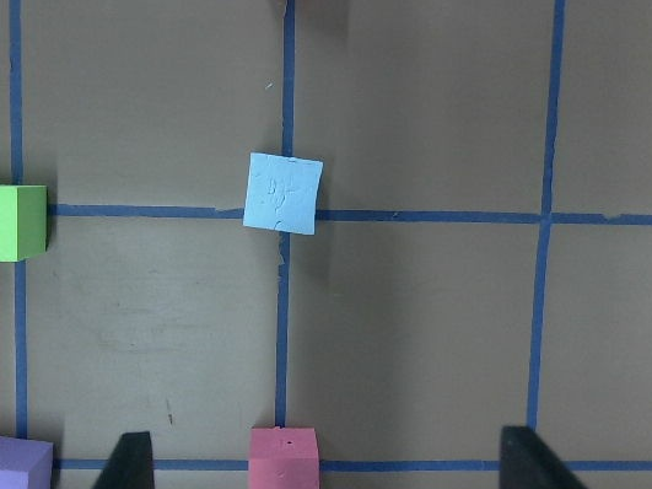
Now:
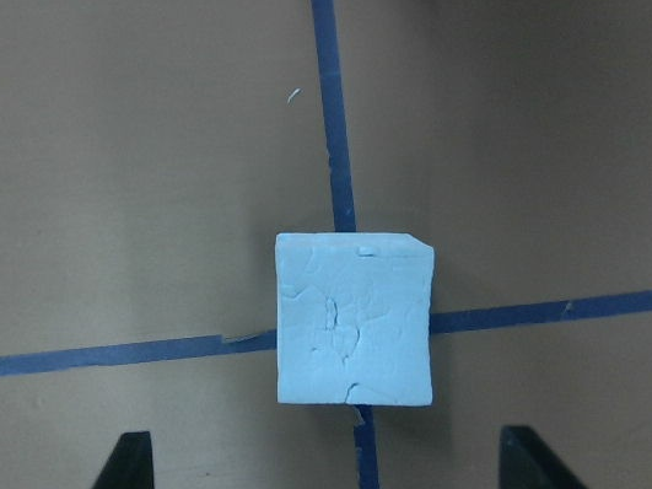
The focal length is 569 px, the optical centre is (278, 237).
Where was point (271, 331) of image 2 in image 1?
[242, 208]
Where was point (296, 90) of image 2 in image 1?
[270, 84]
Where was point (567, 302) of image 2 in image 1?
[395, 212]
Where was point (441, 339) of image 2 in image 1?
[329, 223]
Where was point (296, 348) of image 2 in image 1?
[254, 201]
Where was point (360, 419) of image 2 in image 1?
[282, 261]
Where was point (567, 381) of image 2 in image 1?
[391, 253]
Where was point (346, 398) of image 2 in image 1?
[275, 227]
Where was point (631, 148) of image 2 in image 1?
[434, 136]
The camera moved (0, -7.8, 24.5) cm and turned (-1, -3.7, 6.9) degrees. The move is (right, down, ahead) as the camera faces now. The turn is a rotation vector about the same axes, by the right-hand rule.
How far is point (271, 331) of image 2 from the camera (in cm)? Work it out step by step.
Same point in image 1: (242, 208)
Lens distortion: small
Corrected for the turn = (242, 208) rotated by (1, 3.7, -6.9) degrees = (275, 200)
Disparity in y = 200 - 331 = -131 px
Pixels from centre = 200 - 237 = -37 px
Depth = (focal length * move down - pixels from centre * move ahead) / disparity = (569 * (-7.8) - (-37) * 24.5) / (-131) = (-4438.2 - (-906.5)) / (-131) = -3531.7 / (-131) = 27.0 cm
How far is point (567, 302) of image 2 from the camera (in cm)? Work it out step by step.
Same point in image 1: (395, 212)
Lens distortion: small
Corrected for the turn = (395, 212) rotated by (1, 3.7, -6.9) degrees = (429, 185)
Disparity in x = 429 - 567 = -138 px
Pixels from centre = 429 - 278 = 151 px
Depth = (focal length * move right - pixels from centre * move ahead) / disparity = (569 * 0 - 151 * 24.5) / (-138) = (0 - 3699.5) / (-138) = -3699.5 / (-138) = 26.8 cm
